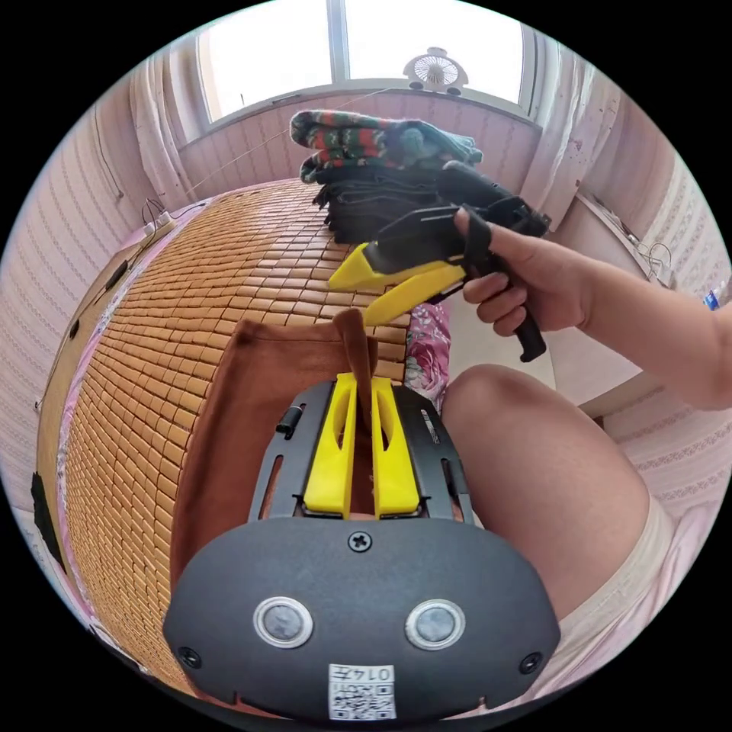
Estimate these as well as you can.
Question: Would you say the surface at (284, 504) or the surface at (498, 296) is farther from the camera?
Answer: surface at (498, 296)

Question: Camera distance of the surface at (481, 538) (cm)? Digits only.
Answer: 4.4

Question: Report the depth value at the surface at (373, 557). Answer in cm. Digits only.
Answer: 4.2

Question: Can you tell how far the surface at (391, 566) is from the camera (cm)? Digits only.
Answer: 4.0

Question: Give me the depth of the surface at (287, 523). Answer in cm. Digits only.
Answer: 4.8

